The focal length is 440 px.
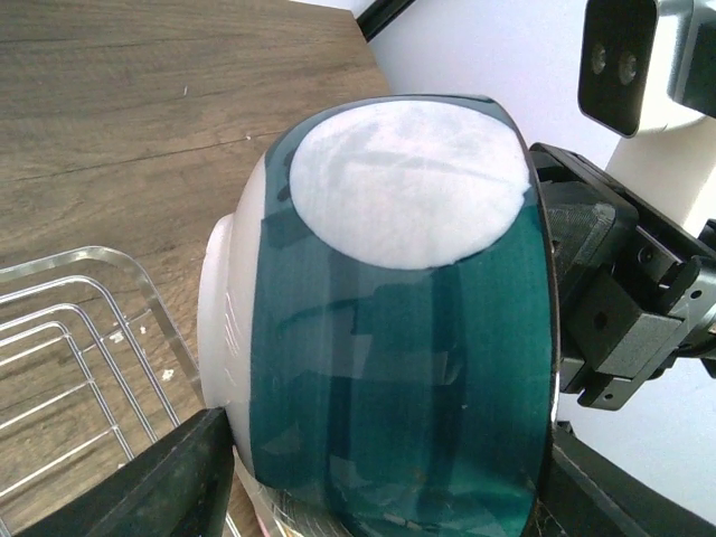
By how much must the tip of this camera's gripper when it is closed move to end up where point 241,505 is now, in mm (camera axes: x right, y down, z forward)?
(-90, 136, 224)

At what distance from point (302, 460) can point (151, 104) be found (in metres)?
0.379

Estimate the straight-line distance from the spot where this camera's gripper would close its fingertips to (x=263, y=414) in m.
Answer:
0.028

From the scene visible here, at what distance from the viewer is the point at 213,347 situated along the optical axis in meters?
0.085

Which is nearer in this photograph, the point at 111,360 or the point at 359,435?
the point at 359,435

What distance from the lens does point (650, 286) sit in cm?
13.4

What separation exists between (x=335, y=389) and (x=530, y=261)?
37mm

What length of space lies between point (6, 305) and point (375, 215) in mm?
285

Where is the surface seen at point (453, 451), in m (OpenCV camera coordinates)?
(0.014, 0.028, 0.069)

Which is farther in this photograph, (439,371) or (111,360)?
(111,360)

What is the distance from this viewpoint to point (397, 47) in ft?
2.260

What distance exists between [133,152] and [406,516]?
1.165 feet

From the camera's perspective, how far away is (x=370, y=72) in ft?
2.074

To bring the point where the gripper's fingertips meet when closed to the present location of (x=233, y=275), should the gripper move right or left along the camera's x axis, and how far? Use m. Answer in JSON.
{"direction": "left", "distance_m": 0.024}

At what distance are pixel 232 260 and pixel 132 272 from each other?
0.273 m

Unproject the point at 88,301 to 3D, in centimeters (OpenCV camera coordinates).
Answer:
(-18.3, 2.0, 29.0)

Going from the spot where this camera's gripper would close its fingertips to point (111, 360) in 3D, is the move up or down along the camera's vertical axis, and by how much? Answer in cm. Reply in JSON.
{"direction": "down", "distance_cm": 2.3}

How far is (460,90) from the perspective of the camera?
65.5 cm

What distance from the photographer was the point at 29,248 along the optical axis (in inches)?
10.85

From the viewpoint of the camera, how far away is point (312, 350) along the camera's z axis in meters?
0.071

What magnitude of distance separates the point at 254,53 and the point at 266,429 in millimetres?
488

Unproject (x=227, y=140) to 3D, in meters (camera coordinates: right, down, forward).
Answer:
(-0.127, -0.125, 0.413)

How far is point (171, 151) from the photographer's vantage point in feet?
1.206

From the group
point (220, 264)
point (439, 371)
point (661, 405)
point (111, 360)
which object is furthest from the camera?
point (661, 405)

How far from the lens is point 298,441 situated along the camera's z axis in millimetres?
75

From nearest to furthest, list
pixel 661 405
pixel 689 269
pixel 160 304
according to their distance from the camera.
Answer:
pixel 689 269 → pixel 160 304 → pixel 661 405

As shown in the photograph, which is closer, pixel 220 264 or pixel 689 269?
pixel 220 264
